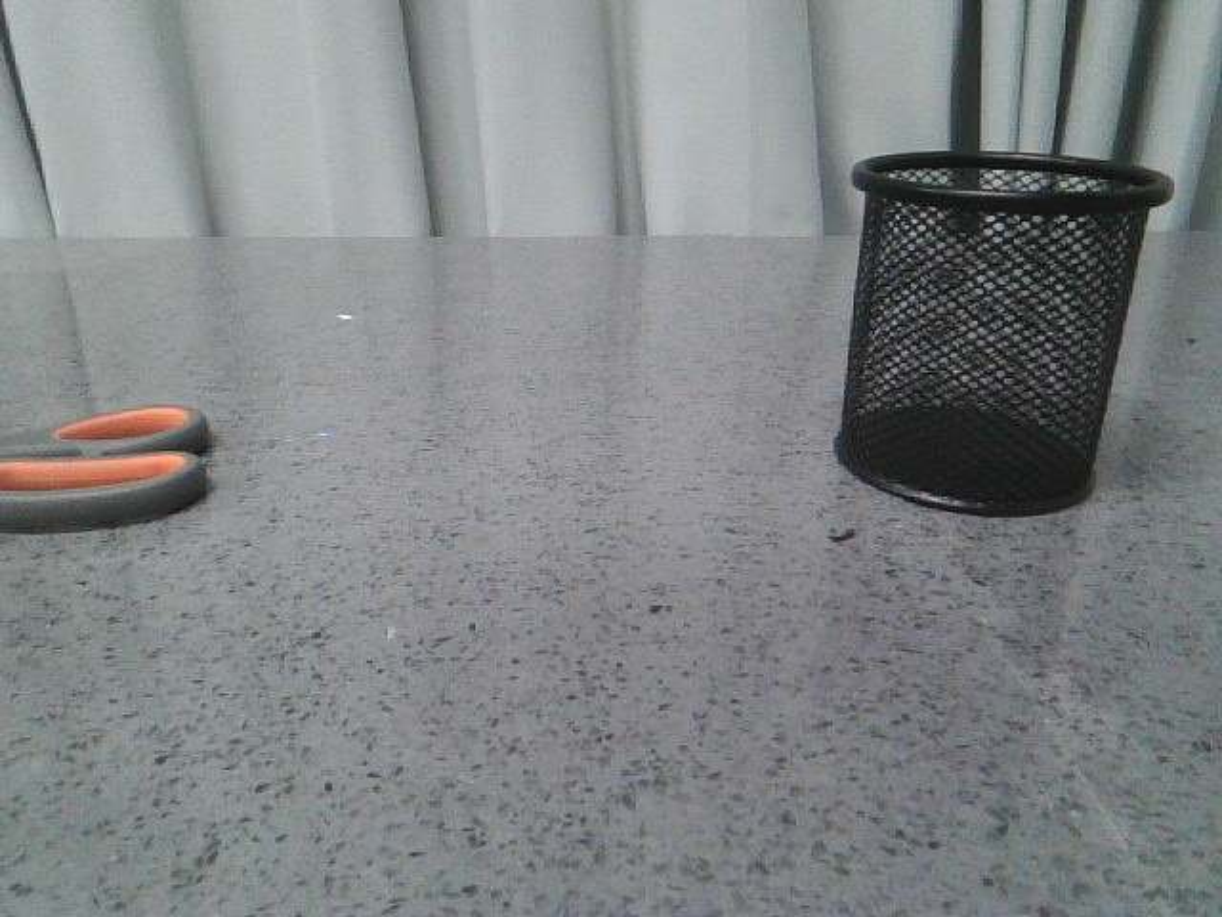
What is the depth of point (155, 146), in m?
0.65
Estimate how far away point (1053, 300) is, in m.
0.26
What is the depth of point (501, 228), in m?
0.68
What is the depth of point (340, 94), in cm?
63.1
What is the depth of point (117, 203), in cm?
66.2
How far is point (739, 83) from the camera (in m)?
0.63
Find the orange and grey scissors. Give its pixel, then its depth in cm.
(123, 467), 30.2 cm
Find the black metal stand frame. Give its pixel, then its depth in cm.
(1142, 73), 70.7 cm
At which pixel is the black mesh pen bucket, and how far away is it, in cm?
(993, 289), 26.2 cm
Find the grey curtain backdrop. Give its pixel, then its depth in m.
(167, 117), 0.643 m
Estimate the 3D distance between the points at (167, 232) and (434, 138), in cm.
20.2
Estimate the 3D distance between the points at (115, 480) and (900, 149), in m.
0.58
